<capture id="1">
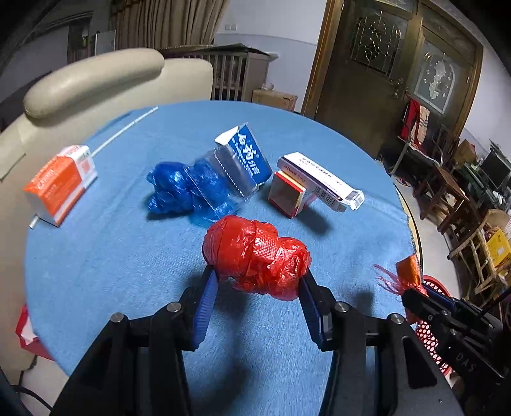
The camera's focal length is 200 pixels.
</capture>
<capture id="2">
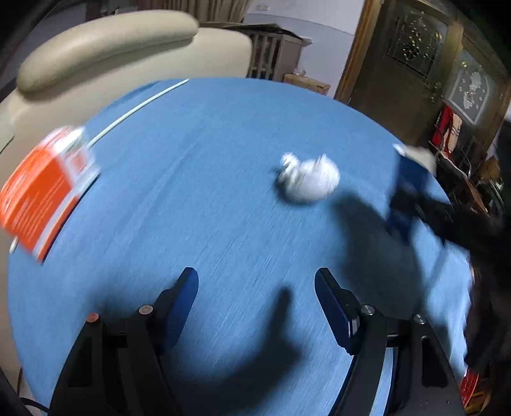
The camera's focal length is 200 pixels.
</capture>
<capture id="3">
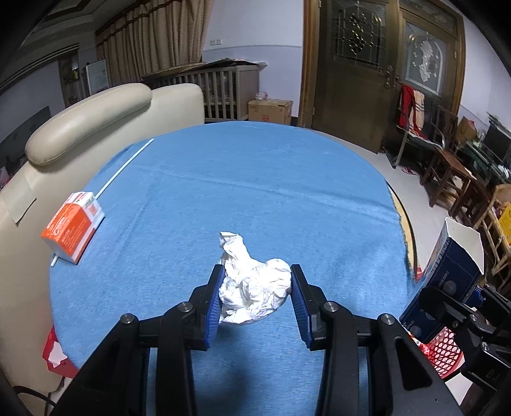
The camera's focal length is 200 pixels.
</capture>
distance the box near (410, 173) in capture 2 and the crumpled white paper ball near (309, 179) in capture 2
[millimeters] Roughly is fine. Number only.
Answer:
96
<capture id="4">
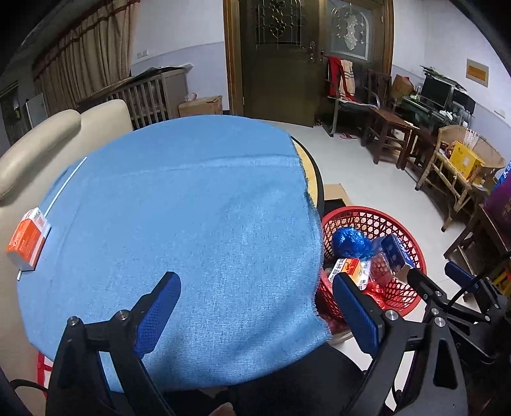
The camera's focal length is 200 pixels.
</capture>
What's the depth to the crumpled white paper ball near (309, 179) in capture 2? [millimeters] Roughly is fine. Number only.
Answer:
174
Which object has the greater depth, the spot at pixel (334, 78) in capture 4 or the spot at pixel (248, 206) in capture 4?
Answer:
spot at pixel (334, 78) in capture 4
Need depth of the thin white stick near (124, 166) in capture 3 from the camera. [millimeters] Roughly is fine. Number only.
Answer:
475
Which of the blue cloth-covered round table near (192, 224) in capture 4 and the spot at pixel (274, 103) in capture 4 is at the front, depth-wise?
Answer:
blue cloth-covered round table near (192, 224) in capture 4
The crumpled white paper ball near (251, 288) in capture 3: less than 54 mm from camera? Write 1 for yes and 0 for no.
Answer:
0
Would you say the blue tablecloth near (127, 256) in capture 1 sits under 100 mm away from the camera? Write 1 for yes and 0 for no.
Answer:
0
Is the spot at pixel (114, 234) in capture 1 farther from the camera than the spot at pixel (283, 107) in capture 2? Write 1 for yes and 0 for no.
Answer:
0
